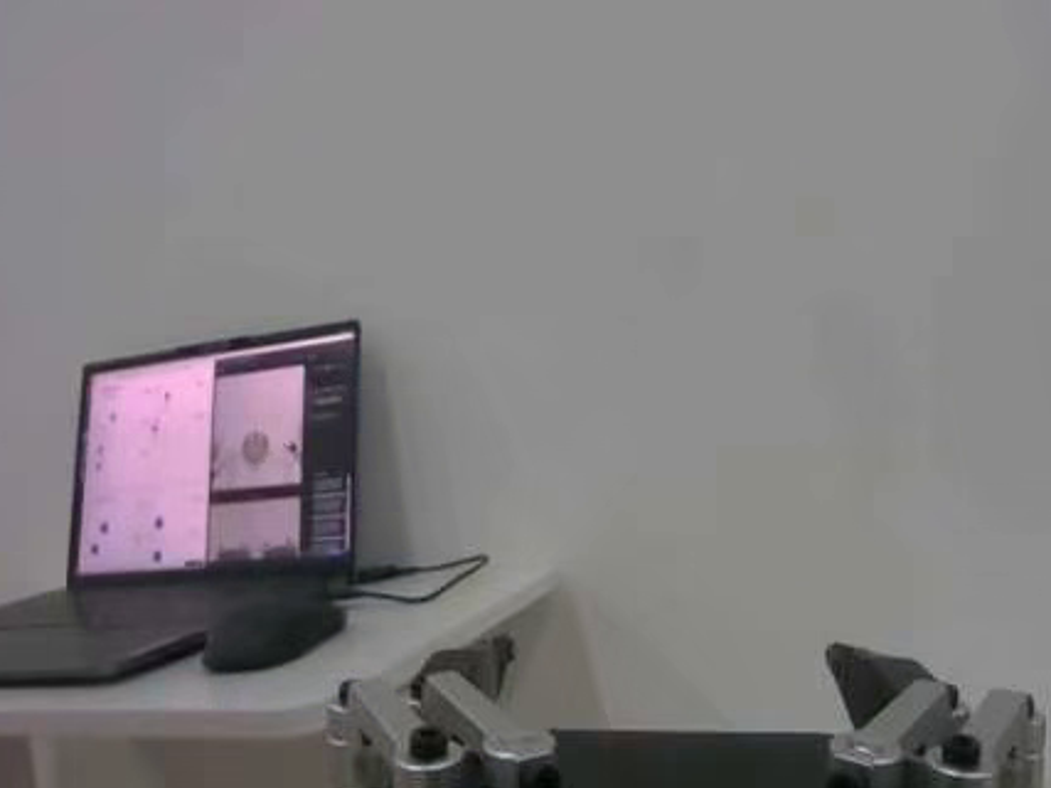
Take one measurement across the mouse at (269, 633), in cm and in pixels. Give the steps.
Actual size ≈ 9.4 cm
Opposite edges: (207, 643), (346, 623)
Size in the image = sqrt((346 - 207)^2 + (643 - 623)^2) = 140 px
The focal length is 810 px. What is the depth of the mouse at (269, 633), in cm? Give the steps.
Distance from the camera = focal length * actual size / size in the image = 810 * 9.4 / 140 = 54.4 cm
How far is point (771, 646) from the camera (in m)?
0.697
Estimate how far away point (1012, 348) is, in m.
0.630
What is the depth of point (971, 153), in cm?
63.2
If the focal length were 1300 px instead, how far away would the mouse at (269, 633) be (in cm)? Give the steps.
Distance from the camera = focal length * actual size / size in the image = 1300 * 9.4 / 140 = 87.3 cm
